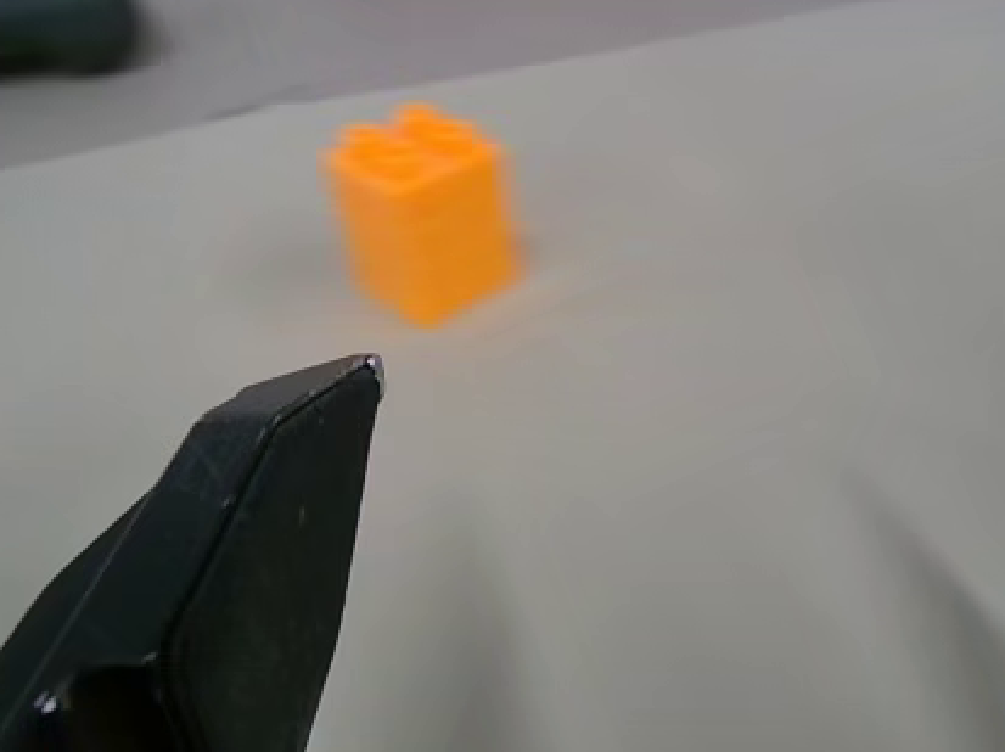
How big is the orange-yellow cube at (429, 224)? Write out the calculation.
True size: about 5.2 cm
Edges: (399, 111), (454, 313)
Size in the image = sqrt((454 - 399)^2 + (313 - 111)^2) = 209 px
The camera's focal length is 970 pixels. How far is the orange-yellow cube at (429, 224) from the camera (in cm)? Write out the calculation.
Depth = focal length * true size / size in the image = 970 * 5.2 / 209 = 24.1 cm
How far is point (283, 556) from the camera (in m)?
0.074
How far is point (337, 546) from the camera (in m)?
0.086
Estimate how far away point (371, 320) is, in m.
0.239
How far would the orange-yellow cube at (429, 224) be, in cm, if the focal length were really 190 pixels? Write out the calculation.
Depth = focal length * true size / size in the image = 190 * 5.2 / 209 = 4.7 cm
